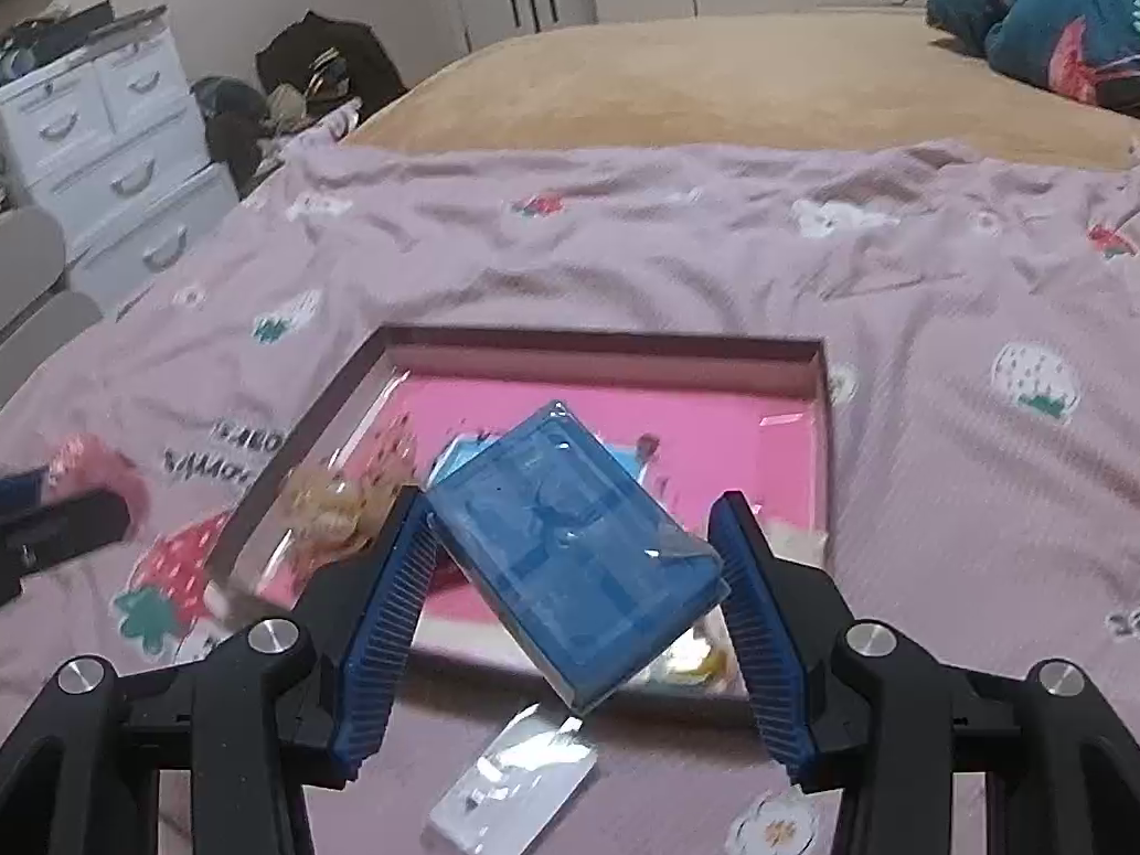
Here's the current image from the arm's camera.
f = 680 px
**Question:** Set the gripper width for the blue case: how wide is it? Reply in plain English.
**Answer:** Roughly 30 mm.

